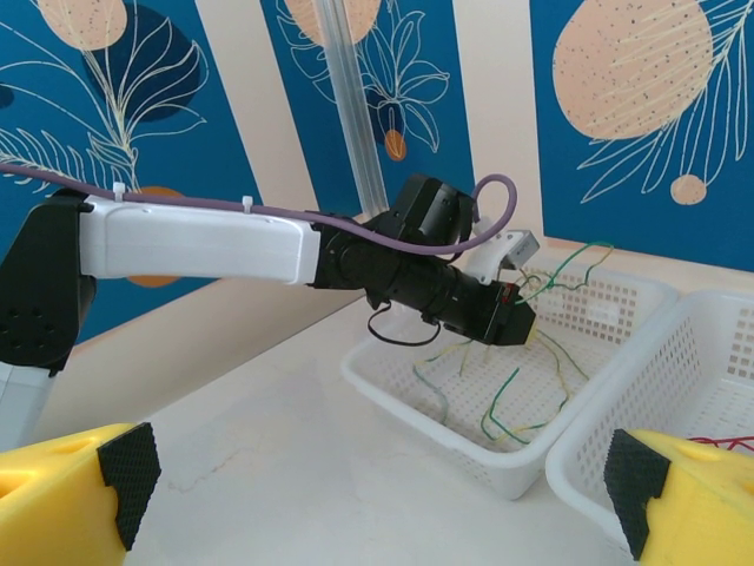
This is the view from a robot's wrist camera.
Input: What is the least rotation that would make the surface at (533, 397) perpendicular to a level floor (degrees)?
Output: 89 deg.
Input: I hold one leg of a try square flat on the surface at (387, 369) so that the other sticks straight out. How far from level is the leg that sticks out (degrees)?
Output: 12 deg.
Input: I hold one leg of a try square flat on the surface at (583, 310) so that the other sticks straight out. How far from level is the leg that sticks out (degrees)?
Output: 14 deg.
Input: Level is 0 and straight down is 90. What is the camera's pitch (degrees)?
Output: 26 deg.
